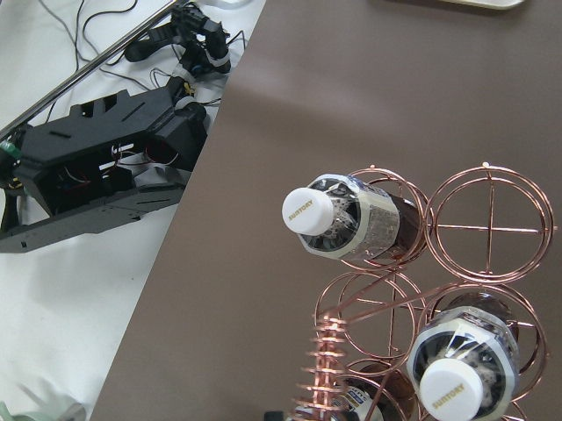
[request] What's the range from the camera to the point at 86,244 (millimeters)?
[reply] 787 mm.
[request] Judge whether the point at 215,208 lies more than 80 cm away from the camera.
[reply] No.
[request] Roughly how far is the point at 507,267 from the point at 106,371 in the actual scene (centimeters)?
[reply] 68 cm.
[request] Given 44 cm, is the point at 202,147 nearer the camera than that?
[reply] No.
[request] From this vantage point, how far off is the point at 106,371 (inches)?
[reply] 29 in.
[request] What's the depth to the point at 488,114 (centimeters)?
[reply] 53 cm.
